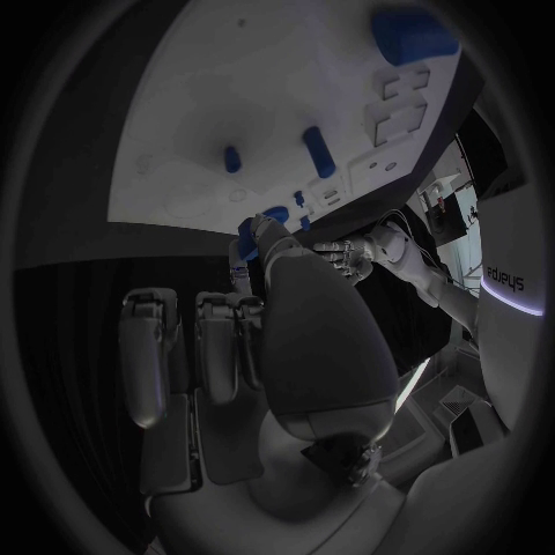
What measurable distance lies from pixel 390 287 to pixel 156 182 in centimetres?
139.7

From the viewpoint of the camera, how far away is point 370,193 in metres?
0.323

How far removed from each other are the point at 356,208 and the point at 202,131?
1.454ft

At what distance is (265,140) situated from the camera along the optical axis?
4.42 inches

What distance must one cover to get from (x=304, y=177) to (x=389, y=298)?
47.99 inches

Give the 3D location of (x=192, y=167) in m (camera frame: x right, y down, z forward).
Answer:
(-0.078, -0.085, 0.122)

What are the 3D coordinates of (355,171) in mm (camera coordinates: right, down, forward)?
(130, -135, 204)

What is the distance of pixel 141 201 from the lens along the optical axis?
12.4 cm

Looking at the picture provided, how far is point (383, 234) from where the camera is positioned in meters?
0.362

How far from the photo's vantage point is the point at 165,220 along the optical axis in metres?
0.173

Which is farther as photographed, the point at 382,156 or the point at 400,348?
the point at 400,348

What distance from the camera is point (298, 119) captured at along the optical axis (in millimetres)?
100

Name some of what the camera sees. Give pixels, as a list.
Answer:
- board [208, 104]

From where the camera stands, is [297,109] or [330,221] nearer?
[297,109]

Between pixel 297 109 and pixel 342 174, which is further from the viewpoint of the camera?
pixel 342 174

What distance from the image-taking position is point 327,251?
0.383 metres

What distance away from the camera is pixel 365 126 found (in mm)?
125

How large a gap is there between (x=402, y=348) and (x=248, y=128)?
1513 mm
